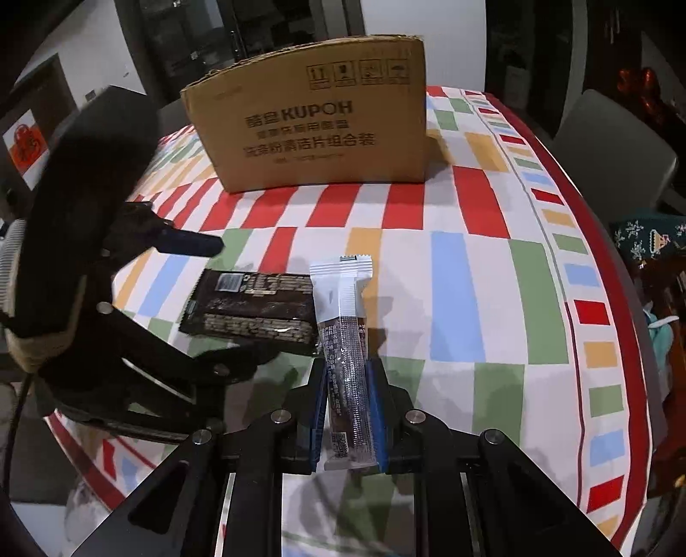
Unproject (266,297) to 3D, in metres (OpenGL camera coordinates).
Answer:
(-0.055, -0.001, -0.176)

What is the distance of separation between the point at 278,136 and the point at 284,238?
4.09 inches

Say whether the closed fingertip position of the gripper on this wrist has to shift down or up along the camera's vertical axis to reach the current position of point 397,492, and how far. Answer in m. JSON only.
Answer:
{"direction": "down", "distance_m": 0.071}

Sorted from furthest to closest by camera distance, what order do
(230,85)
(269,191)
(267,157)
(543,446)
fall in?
(269,191), (267,157), (230,85), (543,446)

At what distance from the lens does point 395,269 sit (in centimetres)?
19.5

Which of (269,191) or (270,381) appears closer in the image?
(270,381)

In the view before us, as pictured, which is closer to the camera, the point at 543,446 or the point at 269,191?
the point at 543,446

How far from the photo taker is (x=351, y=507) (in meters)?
0.11

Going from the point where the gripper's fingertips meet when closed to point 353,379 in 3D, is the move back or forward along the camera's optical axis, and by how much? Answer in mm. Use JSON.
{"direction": "back", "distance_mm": 19}

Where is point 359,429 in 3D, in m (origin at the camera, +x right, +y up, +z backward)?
(0.006, -0.059, -0.107)

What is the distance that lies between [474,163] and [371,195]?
14.3 cm

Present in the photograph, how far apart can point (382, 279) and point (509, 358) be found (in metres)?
0.11

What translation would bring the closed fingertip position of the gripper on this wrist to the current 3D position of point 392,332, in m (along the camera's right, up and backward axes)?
(0.028, 0.013, -0.040)

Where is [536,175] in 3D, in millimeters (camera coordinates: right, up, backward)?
(238, 151, -243)

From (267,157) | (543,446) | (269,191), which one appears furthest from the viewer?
(269,191)

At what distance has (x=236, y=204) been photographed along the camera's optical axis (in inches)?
10.94

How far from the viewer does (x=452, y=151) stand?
28.3 centimetres

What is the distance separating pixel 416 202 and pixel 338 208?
0.244ft

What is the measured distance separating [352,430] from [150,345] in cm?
9.5

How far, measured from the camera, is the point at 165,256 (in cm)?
25.4

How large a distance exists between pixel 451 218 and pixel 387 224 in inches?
2.32

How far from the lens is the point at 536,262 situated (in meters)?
0.18

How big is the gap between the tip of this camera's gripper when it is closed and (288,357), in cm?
5.6

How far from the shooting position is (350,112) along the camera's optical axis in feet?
0.62

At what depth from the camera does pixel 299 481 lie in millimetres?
123

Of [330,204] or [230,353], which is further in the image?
[330,204]

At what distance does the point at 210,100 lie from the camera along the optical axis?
6.98 inches
